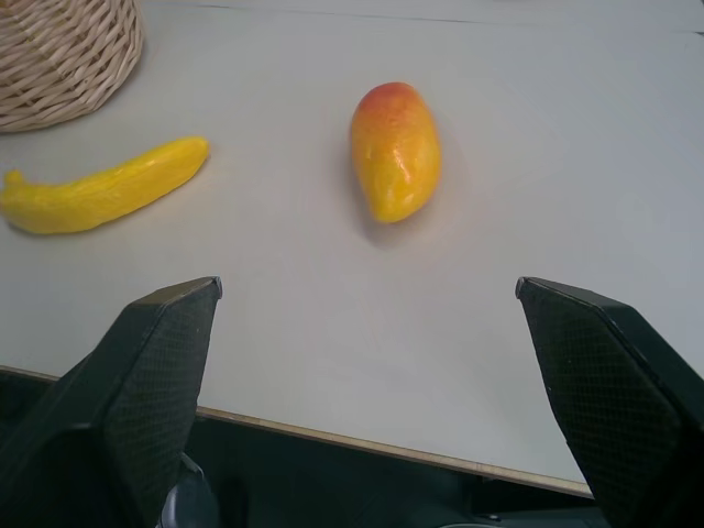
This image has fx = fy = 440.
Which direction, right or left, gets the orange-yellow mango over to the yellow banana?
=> left
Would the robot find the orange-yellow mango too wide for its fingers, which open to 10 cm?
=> no
